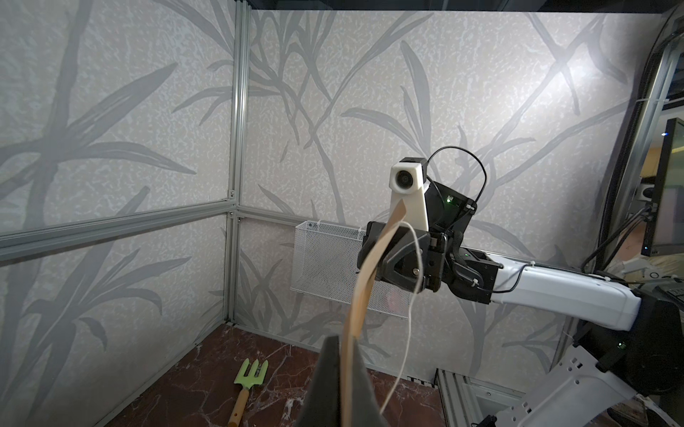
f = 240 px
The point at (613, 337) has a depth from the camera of 34.1 centimetres.
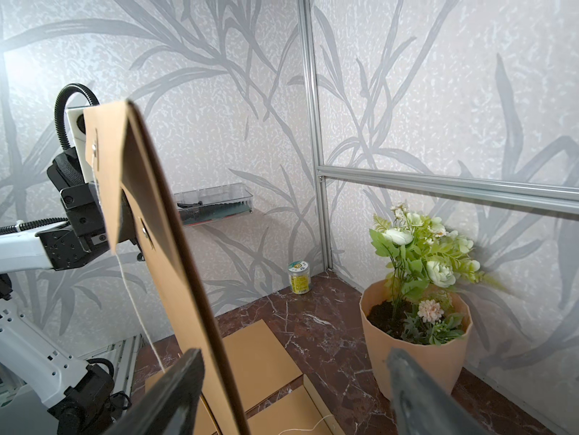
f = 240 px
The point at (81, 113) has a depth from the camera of 25.5 centimetres.
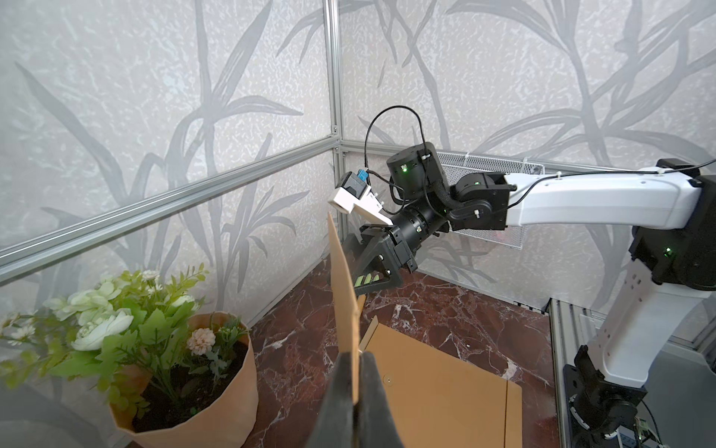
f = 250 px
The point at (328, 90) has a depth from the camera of 82.4 centimetres.
